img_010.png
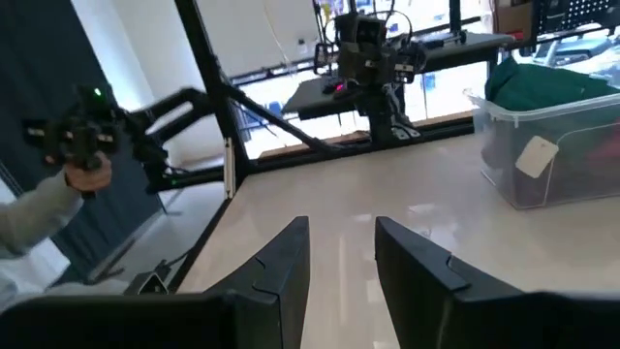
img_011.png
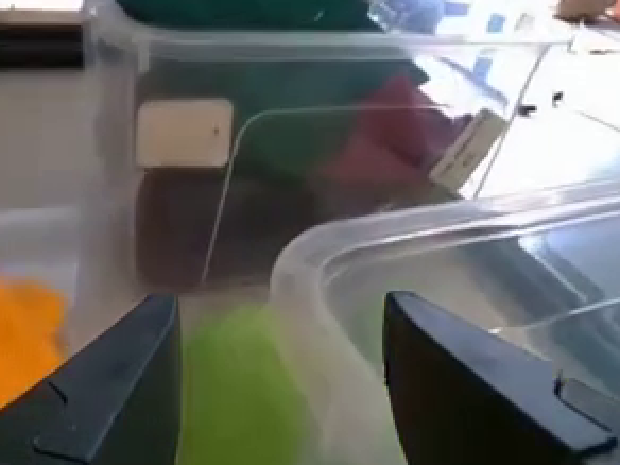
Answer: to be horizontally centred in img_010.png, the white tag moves left.
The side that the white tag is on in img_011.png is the left.
